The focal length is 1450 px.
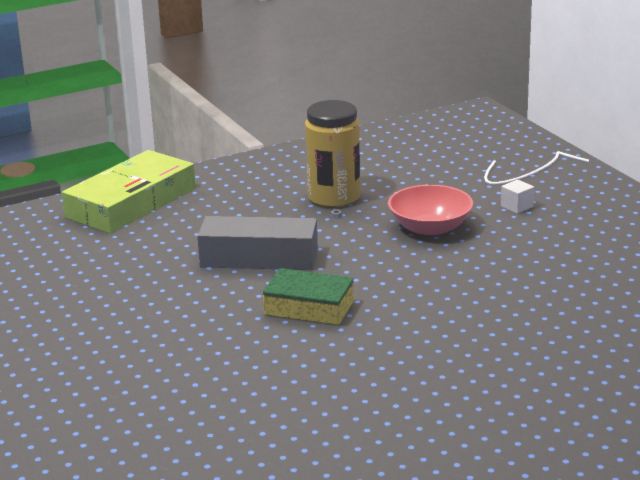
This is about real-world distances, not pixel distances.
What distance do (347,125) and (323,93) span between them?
8.429 ft

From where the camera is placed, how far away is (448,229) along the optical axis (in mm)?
1898

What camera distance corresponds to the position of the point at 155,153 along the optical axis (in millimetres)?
2089

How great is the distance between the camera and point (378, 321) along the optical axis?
1.722 m

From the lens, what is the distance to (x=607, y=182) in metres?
2.050

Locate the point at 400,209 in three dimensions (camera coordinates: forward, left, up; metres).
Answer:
(1.952, -0.109, 0.041)

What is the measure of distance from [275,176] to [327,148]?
167mm

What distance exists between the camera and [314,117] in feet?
6.392

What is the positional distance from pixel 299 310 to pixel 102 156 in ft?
8.027

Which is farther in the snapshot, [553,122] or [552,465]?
[553,122]

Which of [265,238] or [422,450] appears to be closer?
[422,450]

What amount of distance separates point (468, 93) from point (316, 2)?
1067 millimetres

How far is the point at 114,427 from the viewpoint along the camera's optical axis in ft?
5.049

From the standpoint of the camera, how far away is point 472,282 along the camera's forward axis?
1800 millimetres

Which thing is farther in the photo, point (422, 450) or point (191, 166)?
point (191, 166)

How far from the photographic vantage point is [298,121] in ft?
14.129

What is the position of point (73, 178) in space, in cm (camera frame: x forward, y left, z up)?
(397.8, 67.8, 16.9)
